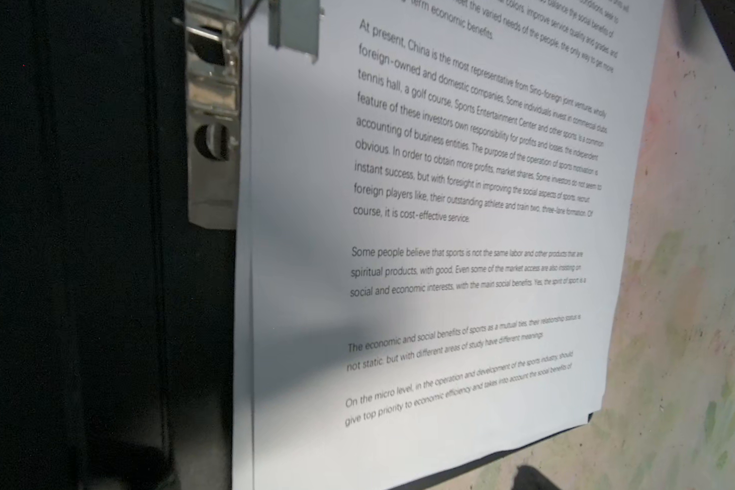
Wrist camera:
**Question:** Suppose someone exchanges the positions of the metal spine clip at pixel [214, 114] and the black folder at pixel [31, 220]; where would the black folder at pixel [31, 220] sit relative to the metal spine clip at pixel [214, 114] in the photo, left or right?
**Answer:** right

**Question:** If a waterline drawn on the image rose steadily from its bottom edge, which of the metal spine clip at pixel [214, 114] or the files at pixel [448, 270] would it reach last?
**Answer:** the metal spine clip

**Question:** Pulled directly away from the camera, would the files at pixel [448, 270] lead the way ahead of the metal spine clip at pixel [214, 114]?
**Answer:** yes

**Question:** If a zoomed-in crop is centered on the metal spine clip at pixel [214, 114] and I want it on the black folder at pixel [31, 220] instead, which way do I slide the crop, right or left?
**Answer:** left

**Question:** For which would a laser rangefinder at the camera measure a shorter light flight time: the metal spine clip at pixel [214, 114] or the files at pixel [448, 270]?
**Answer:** the metal spine clip

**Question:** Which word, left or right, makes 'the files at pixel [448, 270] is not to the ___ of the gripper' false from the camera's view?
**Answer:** right

